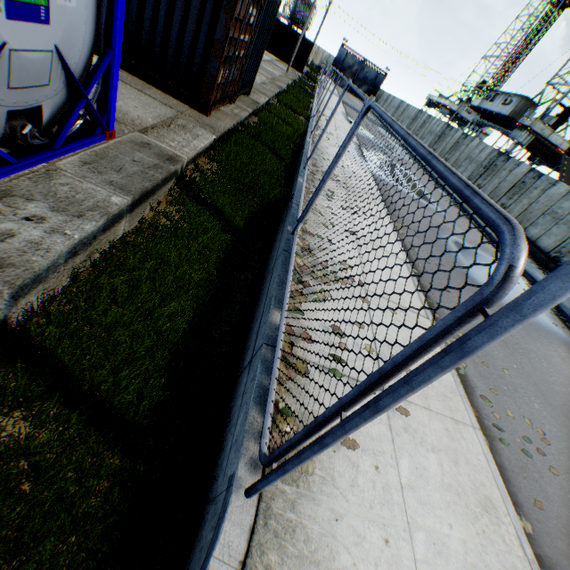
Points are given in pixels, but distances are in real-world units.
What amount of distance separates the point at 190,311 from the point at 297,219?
7.78 ft

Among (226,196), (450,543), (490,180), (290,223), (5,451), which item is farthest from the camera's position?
(490,180)

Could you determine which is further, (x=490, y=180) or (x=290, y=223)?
(x=490, y=180)

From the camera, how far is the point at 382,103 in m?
57.1

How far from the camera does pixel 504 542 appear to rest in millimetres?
2617

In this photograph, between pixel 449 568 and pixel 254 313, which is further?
pixel 254 313

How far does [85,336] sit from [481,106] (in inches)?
1676

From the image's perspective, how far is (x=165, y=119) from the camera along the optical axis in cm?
585

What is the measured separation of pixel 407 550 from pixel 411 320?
3116 mm

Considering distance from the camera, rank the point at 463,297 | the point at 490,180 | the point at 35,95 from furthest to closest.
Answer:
the point at 490,180
the point at 463,297
the point at 35,95

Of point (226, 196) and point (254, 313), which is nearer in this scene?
point (254, 313)

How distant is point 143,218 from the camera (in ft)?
13.7

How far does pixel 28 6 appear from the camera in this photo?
2.43 meters

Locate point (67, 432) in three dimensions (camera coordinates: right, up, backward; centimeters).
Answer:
(-166, -112, -217)

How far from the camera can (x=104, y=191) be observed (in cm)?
347

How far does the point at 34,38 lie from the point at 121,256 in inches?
83.5

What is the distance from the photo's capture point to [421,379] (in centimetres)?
97

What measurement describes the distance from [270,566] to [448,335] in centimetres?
188

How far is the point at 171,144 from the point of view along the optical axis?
5184 millimetres

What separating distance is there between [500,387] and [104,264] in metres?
6.39

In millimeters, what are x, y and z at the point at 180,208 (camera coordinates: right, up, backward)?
(-1736, 1263, -4727)

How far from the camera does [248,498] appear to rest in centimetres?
196

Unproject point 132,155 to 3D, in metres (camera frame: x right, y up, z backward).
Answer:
(-2.32, 1.97, -4.33)
